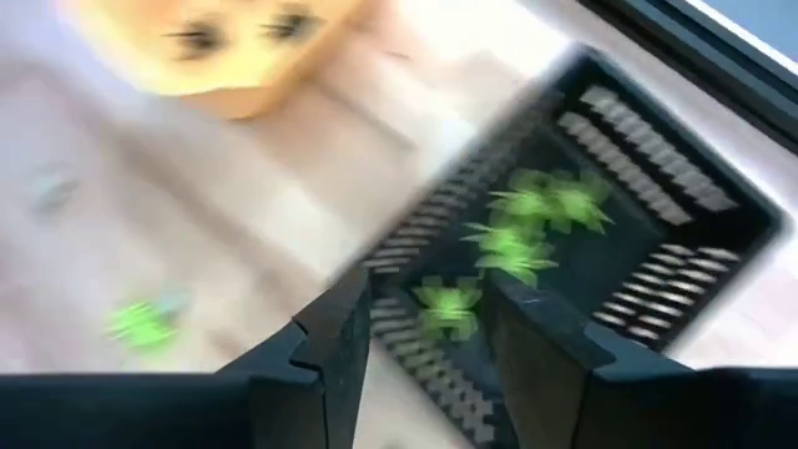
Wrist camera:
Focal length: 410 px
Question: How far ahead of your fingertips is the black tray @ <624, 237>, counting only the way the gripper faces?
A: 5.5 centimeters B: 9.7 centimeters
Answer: B

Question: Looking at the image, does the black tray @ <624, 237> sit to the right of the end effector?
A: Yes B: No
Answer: A

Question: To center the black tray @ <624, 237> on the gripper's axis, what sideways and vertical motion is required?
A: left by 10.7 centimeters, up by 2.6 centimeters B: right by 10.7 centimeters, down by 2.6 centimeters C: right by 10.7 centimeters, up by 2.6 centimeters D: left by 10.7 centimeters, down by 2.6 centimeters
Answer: B

